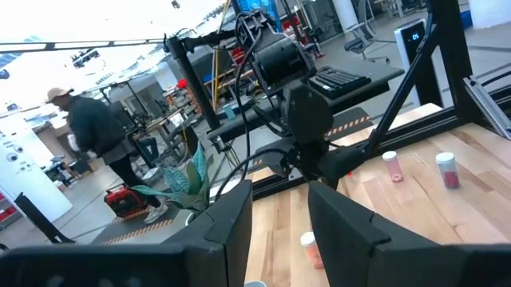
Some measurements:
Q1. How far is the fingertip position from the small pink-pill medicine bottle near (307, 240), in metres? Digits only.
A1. 0.339

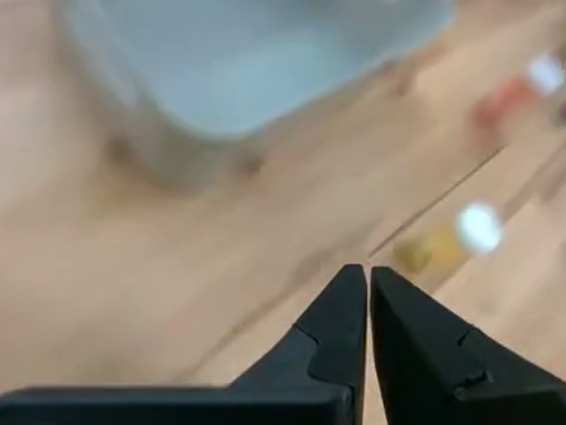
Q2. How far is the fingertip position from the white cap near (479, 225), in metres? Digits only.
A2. 0.175

